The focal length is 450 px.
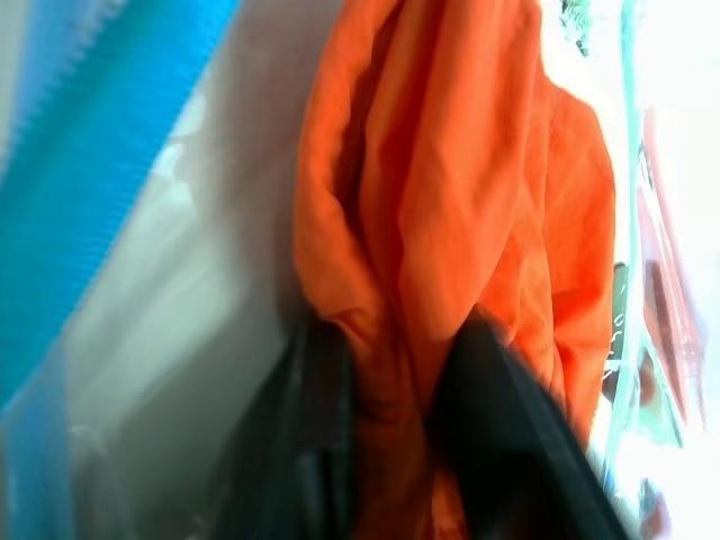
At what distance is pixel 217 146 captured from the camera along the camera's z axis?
3.21 inches

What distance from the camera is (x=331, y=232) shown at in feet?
0.248

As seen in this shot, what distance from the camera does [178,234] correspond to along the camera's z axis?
7.8 cm

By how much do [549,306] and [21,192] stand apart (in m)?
0.124

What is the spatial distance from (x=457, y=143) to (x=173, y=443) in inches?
2.74

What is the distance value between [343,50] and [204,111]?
2.7cm

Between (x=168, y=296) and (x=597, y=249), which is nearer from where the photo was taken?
(x=168, y=296)

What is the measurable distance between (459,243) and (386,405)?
29mm

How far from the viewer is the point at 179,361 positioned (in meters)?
0.080

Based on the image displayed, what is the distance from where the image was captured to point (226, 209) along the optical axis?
3.23 inches

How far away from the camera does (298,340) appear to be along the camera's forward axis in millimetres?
71

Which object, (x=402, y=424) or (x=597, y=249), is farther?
(x=597, y=249)

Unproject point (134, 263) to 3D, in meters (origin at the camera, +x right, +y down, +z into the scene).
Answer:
(-0.037, -0.001, 0.074)

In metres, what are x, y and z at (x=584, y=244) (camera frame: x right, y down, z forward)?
(0.078, -0.008, 0.149)

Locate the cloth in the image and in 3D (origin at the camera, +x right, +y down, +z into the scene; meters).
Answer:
(450, 203), at (0.016, -0.011, 0.072)

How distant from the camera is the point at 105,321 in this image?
72mm

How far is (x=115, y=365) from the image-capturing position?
0.071 metres
